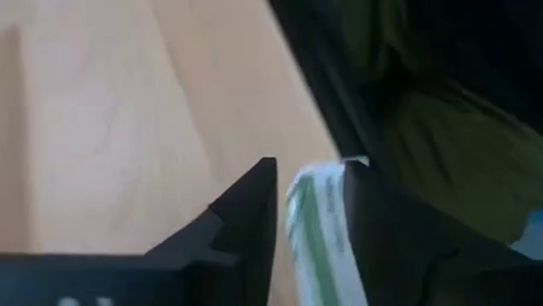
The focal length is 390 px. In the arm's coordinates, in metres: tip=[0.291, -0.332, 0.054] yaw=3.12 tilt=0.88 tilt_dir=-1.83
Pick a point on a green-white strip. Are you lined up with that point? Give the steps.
Green-white strip: at (318, 245)
Where the gripper would land if it went straight down: (267, 227)
Error right in the image ≈ 0.021 m
Error up in the image ≈ -0.007 m
Image right, in the arm's axes = (cos(yaw), sin(yaw)) = (cos(3.12), sin(3.12)) = (-1.000, 0.022)
Image up, in the arm's axes = (-sin(yaw), cos(yaw)) = (-0.022, -1.000)
Move = error right × image right + error up × image up = 0.021 × (-1.000, 0.022) + (-0.007) × (-0.022, -1.000) = (-0.021, 0.007) m
New position = tip + move = (0.291, -0.332) + (-0.021, 0.007) = (0.270, -0.325) m
Length of the move = √((-0.021)² + 0.007²) = 0.022 m
Lined up (within 0.02 m)? 0.022 ≥ 0.02, so no
